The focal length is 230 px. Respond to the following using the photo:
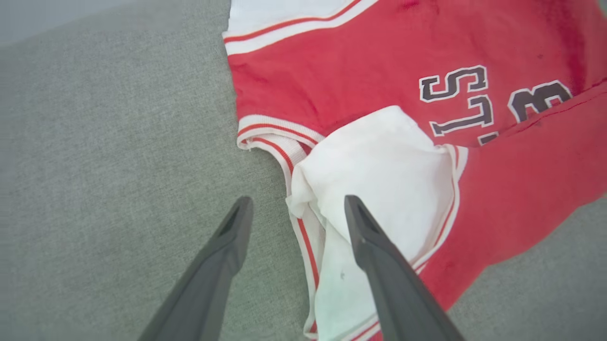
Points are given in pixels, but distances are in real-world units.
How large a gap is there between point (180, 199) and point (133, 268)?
0.056 meters

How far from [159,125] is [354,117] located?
0.157 metres

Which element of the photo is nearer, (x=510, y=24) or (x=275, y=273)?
(x=275, y=273)

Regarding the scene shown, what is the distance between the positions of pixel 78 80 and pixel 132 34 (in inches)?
2.59

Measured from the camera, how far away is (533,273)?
0.538ft

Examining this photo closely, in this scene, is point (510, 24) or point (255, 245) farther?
point (510, 24)

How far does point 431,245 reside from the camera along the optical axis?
0.145 m

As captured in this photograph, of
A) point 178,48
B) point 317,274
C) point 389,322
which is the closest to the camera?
point 389,322

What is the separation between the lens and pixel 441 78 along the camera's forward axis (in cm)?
19.5

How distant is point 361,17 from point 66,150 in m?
0.283

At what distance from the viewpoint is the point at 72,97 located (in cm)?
19.8

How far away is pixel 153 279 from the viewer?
6.12 inches

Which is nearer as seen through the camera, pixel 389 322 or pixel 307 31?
pixel 389 322

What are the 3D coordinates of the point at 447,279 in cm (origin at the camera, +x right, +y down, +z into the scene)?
(10.2, 8.0, 15.8)

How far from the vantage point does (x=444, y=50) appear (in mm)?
205

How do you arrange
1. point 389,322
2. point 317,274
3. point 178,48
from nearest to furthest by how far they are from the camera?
point 389,322 < point 317,274 < point 178,48

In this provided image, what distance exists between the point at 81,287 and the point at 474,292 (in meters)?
0.279

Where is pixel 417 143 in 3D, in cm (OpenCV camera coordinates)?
(8.0, -1.4, 15.8)

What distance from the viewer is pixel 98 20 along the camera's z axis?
0.738ft

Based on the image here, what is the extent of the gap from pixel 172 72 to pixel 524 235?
1.030ft

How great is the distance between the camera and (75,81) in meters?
0.203

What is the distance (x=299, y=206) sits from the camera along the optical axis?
0.154 m

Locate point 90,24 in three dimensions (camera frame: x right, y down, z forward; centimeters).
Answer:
(-21.6, -14.4, 22.4)
